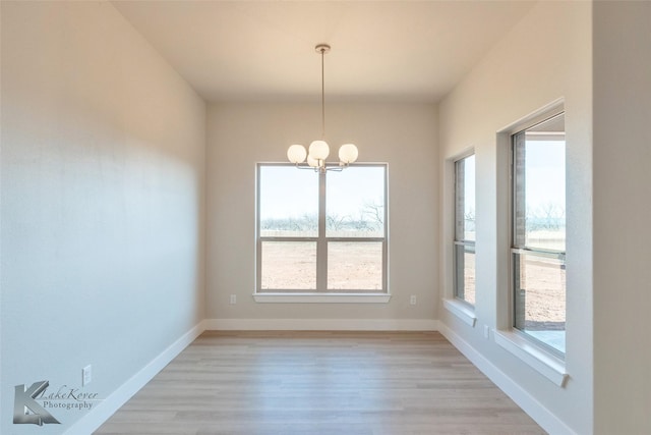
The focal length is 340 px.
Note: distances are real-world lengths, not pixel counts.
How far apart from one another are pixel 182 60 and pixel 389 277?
3317mm

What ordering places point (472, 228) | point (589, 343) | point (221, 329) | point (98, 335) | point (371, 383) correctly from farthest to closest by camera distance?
point (221, 329) > point (472, 228) > point (371, 383) > point (98, 335) > point (589, 343)

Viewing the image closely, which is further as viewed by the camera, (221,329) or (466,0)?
(221,329)

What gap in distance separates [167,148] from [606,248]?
3458 millimetres

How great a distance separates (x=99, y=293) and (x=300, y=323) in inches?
99.8

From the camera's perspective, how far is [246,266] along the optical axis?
14.2ft

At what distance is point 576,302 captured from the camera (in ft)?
6.47

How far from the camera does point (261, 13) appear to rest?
2.48 m

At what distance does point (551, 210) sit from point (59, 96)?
10.4ft

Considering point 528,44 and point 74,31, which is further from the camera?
point 528,44

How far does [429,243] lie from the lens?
4359mm

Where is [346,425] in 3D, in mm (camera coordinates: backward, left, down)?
(-2283, -139, 1388)

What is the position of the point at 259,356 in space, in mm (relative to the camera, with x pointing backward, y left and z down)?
(-3451, 663, 1398)

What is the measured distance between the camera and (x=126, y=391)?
2.57m

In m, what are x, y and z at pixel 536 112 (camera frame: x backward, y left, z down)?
(-2.37, -1.47, -0.73)

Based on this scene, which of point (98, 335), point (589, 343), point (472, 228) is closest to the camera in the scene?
point (589, 343)

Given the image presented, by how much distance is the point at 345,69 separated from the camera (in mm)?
3385

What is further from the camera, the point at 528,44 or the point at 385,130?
the point at 385,130

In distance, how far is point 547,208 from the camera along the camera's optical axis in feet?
7.96

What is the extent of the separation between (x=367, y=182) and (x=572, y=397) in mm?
3036

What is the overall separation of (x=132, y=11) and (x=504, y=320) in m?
3.74

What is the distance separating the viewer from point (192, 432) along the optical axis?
7.29 feet

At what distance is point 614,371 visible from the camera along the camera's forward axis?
1.86 m
